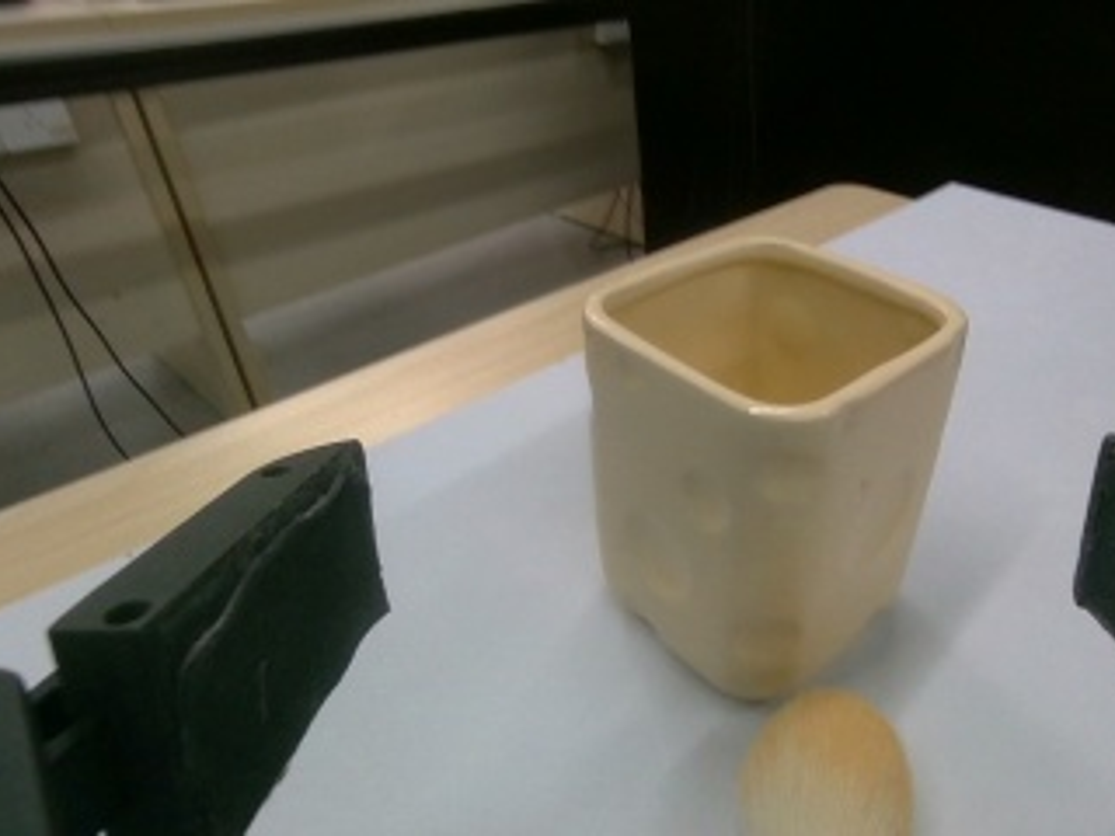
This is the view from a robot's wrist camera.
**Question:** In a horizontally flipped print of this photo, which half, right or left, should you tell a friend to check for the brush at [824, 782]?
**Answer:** left

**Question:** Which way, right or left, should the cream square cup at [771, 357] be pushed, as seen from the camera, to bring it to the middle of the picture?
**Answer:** left

